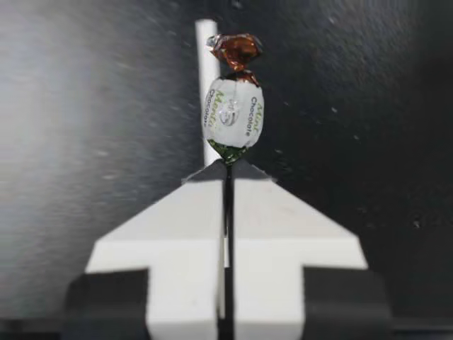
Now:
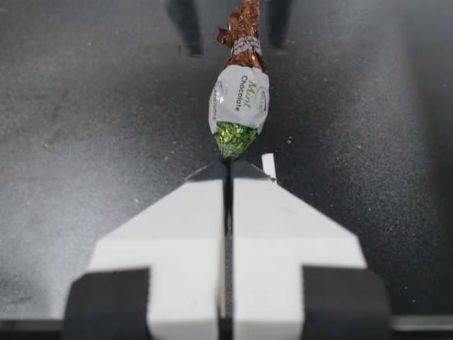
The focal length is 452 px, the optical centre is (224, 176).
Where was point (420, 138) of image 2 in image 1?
[417, 25]
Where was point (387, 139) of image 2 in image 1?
[374, 23]
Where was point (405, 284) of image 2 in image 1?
[365, 214]
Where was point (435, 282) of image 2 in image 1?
[398, 214]
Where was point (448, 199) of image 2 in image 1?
[434, 112]
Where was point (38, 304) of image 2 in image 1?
out of view
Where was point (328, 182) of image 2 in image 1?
[289, 79]
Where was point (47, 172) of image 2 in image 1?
out of view
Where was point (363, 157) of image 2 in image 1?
[339, 47]
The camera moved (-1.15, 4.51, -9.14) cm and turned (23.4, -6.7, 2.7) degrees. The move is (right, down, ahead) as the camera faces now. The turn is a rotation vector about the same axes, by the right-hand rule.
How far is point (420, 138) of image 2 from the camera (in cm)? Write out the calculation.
In image 1: (417, 25)
Lens distortion: small
With the camera's turn undone = (417, 25) rotated by (-23.4, 6.7, -2.7) degrees = (468, 202)
Parallax in y = 202 − 138 = 64 px
Pixels from centre = 202 − 176 = 26 px
Depth = (focal length × move down − pixels from centre × move ahead) ÷ parallax = (452 × 4.51 − 26 × (-9.14)) ÷ 64 = (2038.52 − (-237.64)) ÷ 64 = 2276.16 ÷ 64 = 35.6 cm
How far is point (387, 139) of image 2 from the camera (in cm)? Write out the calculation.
In image 1: (374, 23)
Lens distortion: small
With the camera's turn undone = (374, 23) rotated by (-23.4, 6.7, -2.7) degrees = (423, 203)
Parallax in y = 203 − 139 = 64 px
Pixels from centre = 203 − 176 = 27 px
Depth = (focal length × move down − pixels from centre × move ahead) ÷ parallax = (452 × 4.51 − 27 × (-9.14)) ÷ 64 = (2038.52 − (-246.78)) ÷ 64 = 2285.3 ÷ 64 = 35.7 cm
